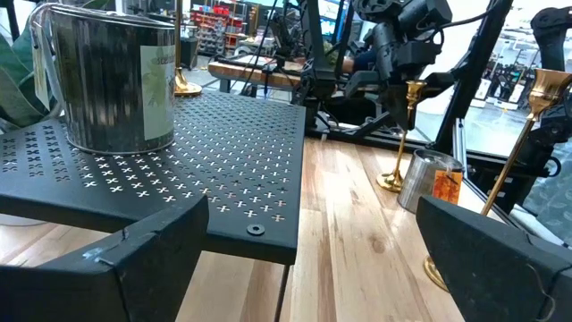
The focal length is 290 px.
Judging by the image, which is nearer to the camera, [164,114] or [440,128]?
[164,114]

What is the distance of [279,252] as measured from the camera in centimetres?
14.6

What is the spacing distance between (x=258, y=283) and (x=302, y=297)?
0.05 m

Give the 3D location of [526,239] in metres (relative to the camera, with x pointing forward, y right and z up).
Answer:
(0.071, 0.059, -0.019)

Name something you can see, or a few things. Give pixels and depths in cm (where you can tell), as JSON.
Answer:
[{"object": "cup", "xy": [414, 89], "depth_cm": 48.5}, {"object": "stem", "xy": [404, 134]}]

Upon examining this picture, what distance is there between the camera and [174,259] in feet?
0.27

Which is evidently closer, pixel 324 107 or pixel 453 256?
pixel 453 256

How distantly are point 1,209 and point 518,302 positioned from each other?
0.22 metres

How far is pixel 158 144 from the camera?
8.82 inches

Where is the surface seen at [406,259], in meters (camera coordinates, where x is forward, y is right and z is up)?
(0.366, 0.150, -0.122)

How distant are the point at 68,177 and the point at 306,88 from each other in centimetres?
58.8

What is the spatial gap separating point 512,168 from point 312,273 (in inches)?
29.37

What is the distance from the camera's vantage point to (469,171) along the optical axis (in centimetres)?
78.5

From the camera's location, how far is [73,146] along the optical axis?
20.7 centimetres

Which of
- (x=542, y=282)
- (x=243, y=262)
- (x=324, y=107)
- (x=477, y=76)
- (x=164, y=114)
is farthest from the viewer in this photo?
(x=324, y=107)

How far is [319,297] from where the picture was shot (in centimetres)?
29.1

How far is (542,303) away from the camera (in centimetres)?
6.1

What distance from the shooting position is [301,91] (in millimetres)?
714
